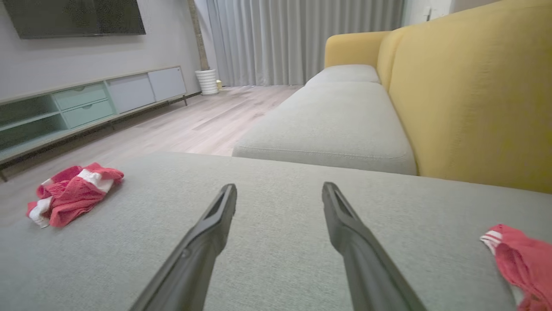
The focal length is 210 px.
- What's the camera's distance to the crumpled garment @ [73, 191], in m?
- From where the picture was taken, the crumpled garment @ [73, 191] is about 0.365 m away.
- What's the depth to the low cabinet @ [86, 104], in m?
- From the lens, the low cabinet @ [86, 104] is about 1.775 m away.
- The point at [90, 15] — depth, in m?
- From where the picture was taken, the point at [90, 15] is about 1.884 m away.
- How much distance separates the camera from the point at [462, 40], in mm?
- The estimated depth of the point at [462, 40] from the camera is 438 mm.
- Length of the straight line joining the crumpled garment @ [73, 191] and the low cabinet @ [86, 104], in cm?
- A string stretched from the crumpled garment @ [73, 191] to the low cabinet @ [86, 104] would measure 200.3 cm.
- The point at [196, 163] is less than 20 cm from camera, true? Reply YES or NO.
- NO
